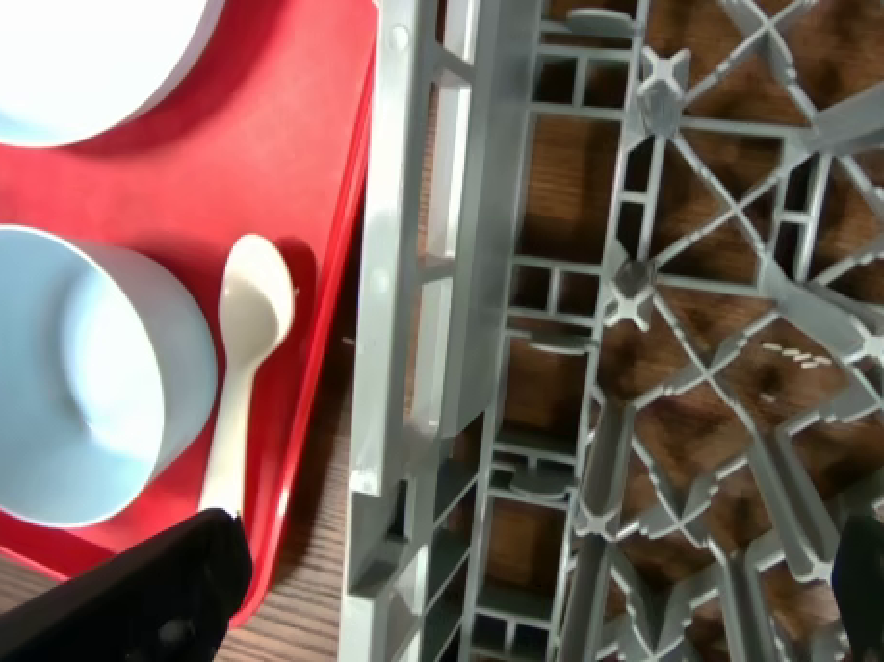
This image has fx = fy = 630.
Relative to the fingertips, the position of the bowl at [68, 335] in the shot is higher.
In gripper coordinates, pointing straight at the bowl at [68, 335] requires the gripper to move down.
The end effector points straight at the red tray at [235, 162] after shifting 12.3cm to the left and 2.2cm up.
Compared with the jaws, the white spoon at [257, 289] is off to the left.
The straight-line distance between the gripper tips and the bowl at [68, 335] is 28.2cm.
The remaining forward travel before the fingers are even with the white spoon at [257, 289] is 15.9cm.
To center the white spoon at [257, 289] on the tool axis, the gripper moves 11.3cm to the left and 2.4cm down.
